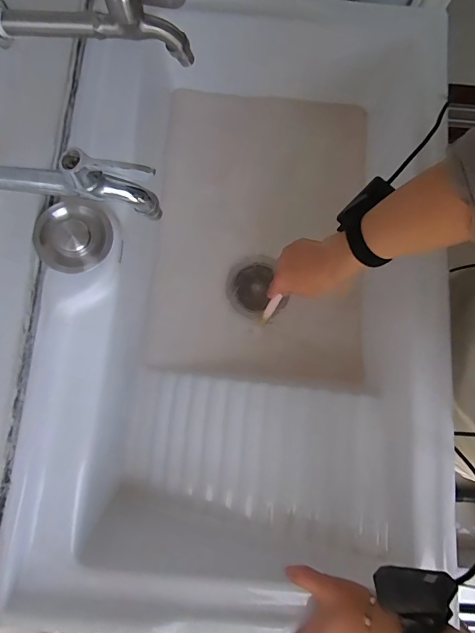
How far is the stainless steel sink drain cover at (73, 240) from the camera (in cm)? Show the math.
Edges: (32, 235), (113, 235)
True size ≈ 9.2 cm
Size in the image = 113 - 32 = 81 px
Focal length ≈ 400 px
Depth = focal length · true size / size in the image = 400 · 9.2 / 81 = 45.4 cm
